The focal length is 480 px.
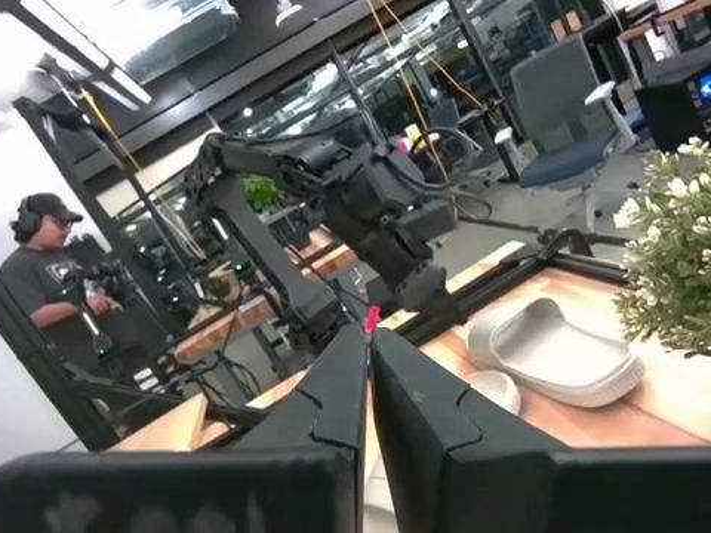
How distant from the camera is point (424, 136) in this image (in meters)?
4.600

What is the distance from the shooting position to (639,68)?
143.10 inches

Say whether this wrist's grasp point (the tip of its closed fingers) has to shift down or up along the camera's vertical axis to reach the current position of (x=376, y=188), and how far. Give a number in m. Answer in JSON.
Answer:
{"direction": "up", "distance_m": 0.094}

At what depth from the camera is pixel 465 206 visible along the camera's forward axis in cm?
490.8

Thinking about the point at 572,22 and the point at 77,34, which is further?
the point at 572,22

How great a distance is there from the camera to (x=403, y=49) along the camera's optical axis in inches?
173.77

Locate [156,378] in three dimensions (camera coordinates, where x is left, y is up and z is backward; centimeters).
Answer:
(77.1, -43.3, -182.1)

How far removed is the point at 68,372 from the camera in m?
0.675

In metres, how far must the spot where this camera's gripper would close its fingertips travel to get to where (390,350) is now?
0.019

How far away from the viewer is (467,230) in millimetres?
4155

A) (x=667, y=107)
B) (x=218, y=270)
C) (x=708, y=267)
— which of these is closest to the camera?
(x=708, y=267)

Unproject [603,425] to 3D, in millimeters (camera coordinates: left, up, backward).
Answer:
(-220, -142, -436)

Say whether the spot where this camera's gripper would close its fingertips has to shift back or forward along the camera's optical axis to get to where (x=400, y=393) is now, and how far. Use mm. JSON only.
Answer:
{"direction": "back", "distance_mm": 33}

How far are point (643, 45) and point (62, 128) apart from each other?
12.590 feet

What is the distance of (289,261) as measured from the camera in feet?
2.382

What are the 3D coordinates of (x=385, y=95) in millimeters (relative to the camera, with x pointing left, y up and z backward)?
(-279, 1600, -4505)

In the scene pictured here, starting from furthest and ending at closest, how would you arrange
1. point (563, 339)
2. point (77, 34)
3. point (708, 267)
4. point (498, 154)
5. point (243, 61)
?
point (498, 154) → point (243, 61) → point (77, 34) → point (563, 339) → point (708, 267)

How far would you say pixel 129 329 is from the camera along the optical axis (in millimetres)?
1965

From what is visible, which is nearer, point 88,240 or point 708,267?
point 708,267

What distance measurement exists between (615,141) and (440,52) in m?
2.225

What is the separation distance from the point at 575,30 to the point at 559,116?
4.515 feet

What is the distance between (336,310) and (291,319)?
0.071 meters

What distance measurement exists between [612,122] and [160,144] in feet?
12.048

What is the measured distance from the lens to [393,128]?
459.0cm

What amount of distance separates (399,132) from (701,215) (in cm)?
450.8

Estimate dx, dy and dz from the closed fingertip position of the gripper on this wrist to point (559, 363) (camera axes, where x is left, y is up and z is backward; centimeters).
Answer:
(-20.4, -8.2, -39.4)

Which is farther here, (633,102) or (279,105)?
(279,105)
